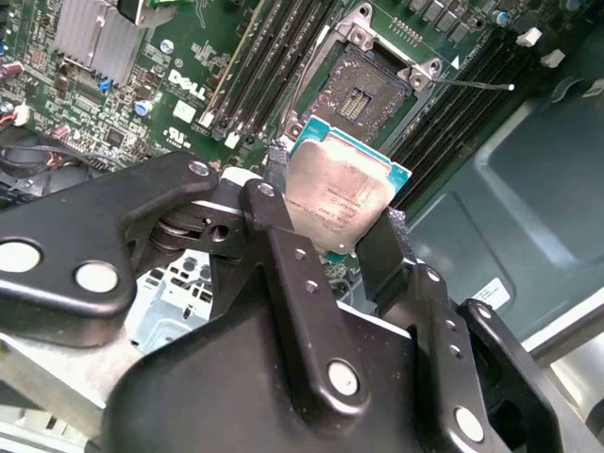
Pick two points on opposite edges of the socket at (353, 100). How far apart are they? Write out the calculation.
True size ≈ 4.9 cm
Edge pixels: (326, 81), (386, 124)
Apparent size = sqrt((386 - 326)^2 + (124 - 81)^2) = 74 px
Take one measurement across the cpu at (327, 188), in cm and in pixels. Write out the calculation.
True size ≈ 4.1 cm
Edge pixels: (288, 164), (377, 218)
Apparent size = sqrt((377 - 288)^2 + (218 - 164)^2) = 104 px
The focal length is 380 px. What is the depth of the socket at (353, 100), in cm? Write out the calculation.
Distance from the camera = focal length * true size / apparent size = 380 * 4.9 / 74 = 25.2 cm
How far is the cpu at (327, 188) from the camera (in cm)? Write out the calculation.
Distance from the camera = focal length * true size / apparent size = 380 * 4.1 / 104 = 15.0 cm
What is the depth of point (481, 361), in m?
0.10
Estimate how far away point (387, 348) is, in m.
0.08
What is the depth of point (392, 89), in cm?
24.1
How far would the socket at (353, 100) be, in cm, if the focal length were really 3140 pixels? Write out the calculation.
Distance from the camera = focal length * true size / apparent size = 3140 * 4.9 / 74 = 207.9 cm
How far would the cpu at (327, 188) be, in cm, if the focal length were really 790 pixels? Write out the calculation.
Distance from the camera = focal length * true size / apparent size = 790 * 4.1 / 104 = 31.1 cm
